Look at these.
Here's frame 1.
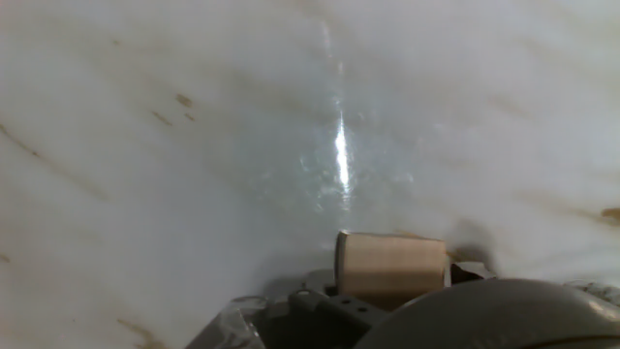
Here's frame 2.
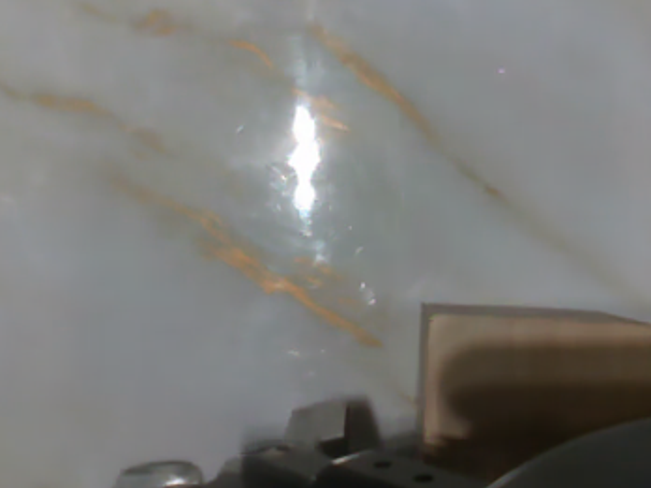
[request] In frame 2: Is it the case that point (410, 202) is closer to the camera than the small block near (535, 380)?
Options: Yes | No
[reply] No
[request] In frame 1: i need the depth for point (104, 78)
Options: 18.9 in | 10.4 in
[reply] 10.4 in
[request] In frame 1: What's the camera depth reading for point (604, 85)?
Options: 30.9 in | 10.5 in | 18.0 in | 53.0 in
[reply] 10.5 in
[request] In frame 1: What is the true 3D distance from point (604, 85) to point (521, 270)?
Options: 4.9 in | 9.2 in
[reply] 4.9 in
